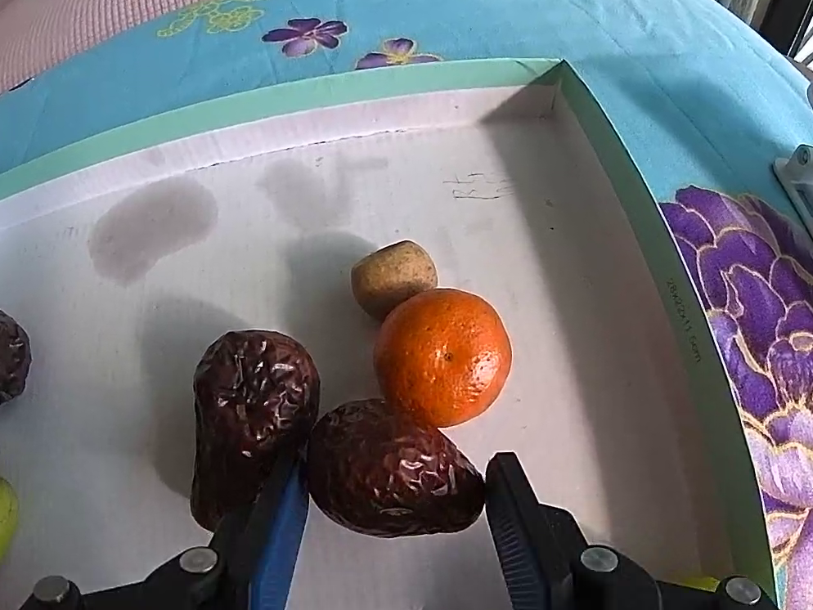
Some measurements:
Is the breadth of the wrinkled dark fruit near [394, 469] smaller than 7cm?
Answer: Yes
Which is at a greater distance from the camera, the tray or the wrinkled dark fruit near [394, 469]?
Answer: The tray
Please tell me the depth of the small tan fruit near [394, 276] as seen from the camera.
Answer: ~14.0cm
